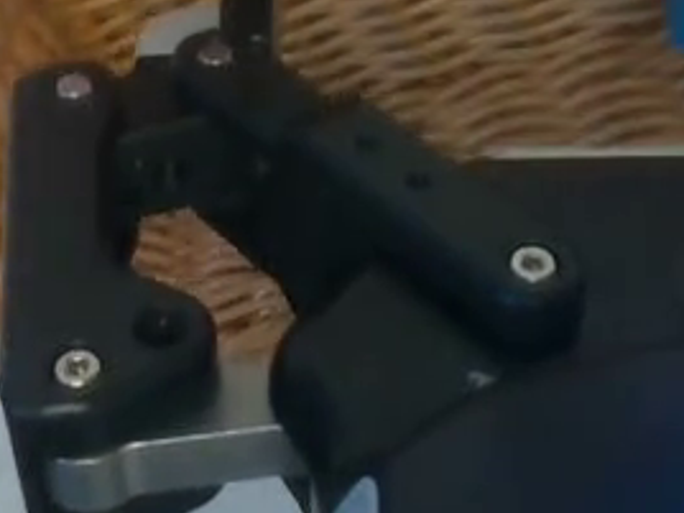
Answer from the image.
The point at [547, 34] sits thirty-four centimetres from the camera.
Going straight from the point at [521, 108] to the point at [547, 34] covers two centimetres.
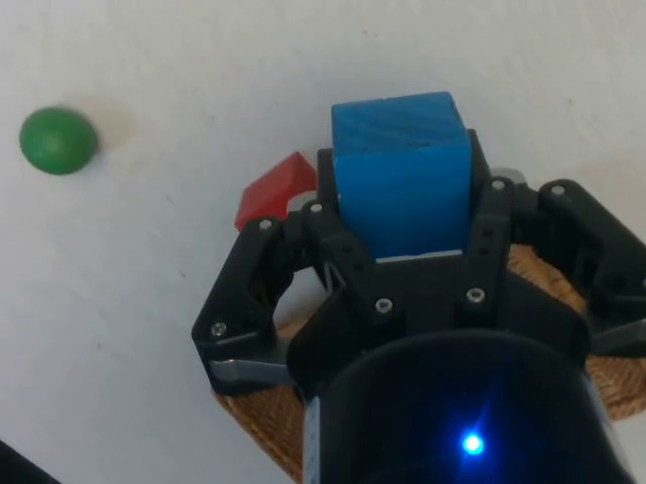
The point at [287, 153] sits forty-two centimetres from the camera.
Going straight from the point at [174, 369] to the point at [518, 51] covers thirty-seven centimetres.
